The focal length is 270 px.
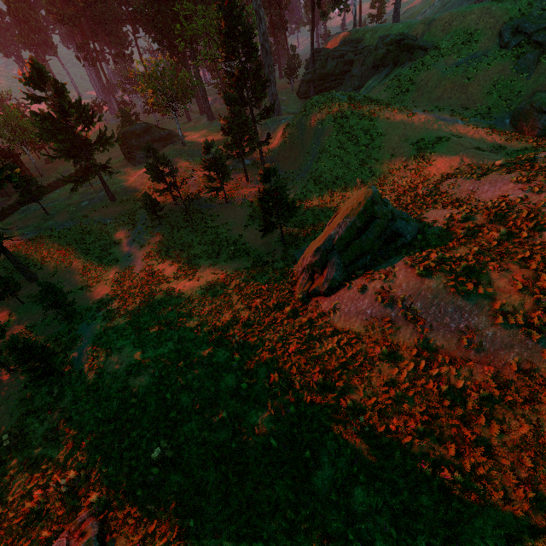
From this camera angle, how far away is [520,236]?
1009cm

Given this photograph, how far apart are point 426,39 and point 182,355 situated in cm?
3900

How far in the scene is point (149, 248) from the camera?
81.9 feet

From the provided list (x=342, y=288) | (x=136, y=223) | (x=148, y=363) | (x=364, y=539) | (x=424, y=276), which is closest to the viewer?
(x=364, y=539)

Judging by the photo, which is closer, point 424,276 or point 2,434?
point 424,276

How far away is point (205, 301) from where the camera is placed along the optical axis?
1702cm

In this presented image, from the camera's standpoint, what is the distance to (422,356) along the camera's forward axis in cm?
898

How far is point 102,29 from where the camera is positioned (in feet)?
183

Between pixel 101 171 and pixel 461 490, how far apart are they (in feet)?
168

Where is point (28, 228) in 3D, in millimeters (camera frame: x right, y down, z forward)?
(-27769, -5089, 31016)

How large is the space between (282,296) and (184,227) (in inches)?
610

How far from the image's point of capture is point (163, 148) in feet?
132

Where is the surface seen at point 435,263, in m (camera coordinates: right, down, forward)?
(5.84, -0.35, 9.81)

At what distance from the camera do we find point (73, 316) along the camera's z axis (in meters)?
20.5

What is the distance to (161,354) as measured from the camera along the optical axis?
13.9 m

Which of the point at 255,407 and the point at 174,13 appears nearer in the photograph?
the point at 255,407

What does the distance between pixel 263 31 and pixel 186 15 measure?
1625cm

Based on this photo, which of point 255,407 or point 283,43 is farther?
point 283,43

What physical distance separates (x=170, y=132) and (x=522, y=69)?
135 ft

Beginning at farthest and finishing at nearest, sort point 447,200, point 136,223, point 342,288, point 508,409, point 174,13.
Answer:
1. point 174,13
2. point 136,223
3. point 447,200
4. point 342,288
5. point 508,409

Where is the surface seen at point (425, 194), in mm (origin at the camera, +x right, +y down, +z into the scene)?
(9535, -4888, 17094)

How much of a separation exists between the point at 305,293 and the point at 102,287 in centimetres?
1863

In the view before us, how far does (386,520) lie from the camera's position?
20.1 ft
